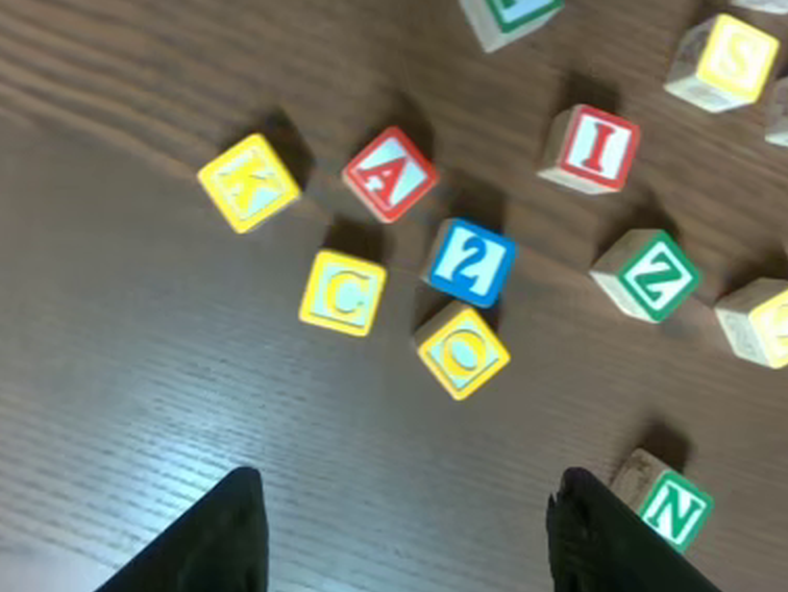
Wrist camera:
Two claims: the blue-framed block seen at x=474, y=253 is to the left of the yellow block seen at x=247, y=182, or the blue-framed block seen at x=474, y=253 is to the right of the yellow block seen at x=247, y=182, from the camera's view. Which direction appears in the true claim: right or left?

right

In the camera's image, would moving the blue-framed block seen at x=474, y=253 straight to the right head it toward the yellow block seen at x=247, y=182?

no

